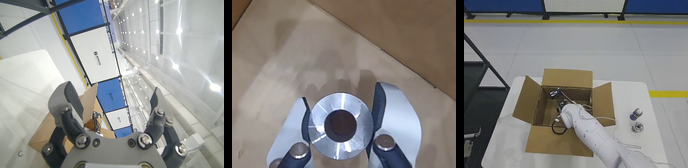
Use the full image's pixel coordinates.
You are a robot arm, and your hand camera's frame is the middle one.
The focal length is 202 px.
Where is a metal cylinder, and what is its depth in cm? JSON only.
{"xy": [341, 126], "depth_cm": 10.8}
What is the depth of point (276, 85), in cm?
17.3
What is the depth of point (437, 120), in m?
0.17
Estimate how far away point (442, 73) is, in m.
0.14
